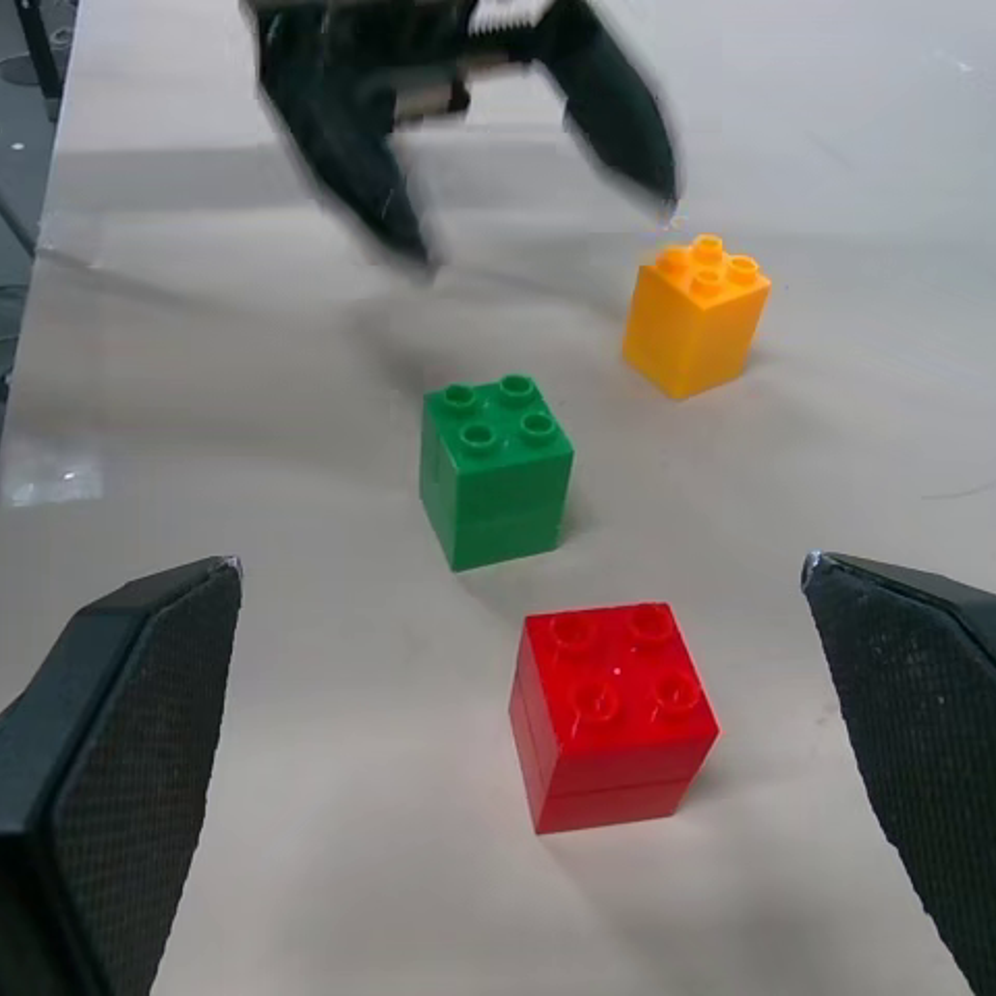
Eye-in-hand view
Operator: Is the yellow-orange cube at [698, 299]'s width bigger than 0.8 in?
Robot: yes
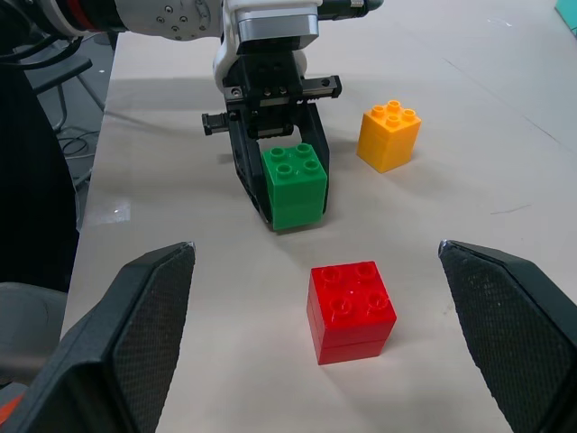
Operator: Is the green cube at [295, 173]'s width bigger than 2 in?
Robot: no
